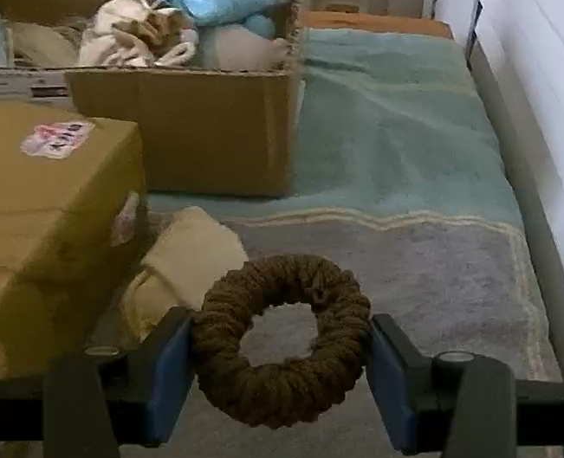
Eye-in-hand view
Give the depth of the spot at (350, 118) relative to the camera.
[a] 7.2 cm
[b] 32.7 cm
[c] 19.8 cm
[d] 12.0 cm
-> b
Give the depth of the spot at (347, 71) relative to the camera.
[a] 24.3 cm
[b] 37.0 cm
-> b
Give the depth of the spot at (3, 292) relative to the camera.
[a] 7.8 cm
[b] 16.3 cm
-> b
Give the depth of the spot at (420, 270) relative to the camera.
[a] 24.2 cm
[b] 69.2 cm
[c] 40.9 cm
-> a
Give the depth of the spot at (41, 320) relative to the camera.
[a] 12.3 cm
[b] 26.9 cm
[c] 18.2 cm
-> c
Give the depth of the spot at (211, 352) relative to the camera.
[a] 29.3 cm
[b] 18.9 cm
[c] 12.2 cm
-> c
